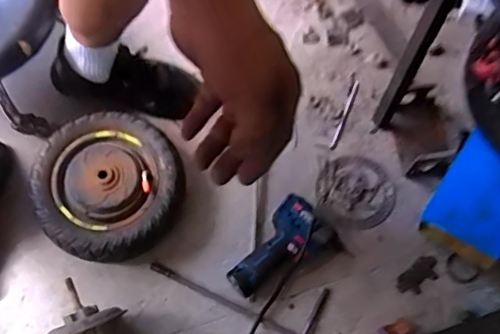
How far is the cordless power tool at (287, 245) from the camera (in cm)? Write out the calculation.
Edges: (232, 285), (316, 209)
Real size across the view ≈ 18.6 cm
Size in the image = √((316 − 232)² + (285 − 209)²) = 113 px
Focal length ≈ 530 px
Distance = focal length × real size / size in the image = 530 × 18.6 / 113 = 87.2 cm
